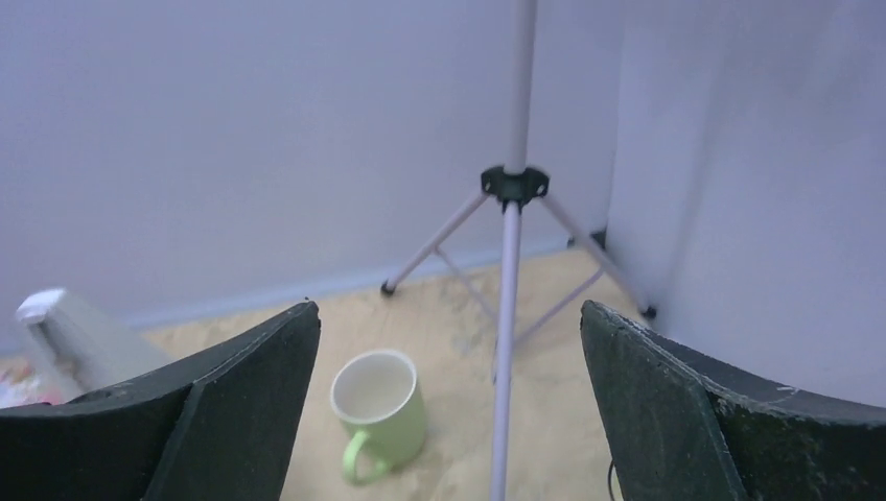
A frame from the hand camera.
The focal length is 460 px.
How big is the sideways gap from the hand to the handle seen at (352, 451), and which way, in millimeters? left 82
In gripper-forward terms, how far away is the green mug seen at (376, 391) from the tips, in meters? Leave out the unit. 0.141
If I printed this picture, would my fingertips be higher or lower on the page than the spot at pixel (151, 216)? Lower
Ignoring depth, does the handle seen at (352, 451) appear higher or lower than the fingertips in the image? Lower
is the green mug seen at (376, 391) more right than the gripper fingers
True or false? False
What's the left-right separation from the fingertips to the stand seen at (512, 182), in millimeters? right 55
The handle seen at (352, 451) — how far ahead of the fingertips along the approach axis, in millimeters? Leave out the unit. 61
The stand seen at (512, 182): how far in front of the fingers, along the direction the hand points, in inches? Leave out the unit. 9.1
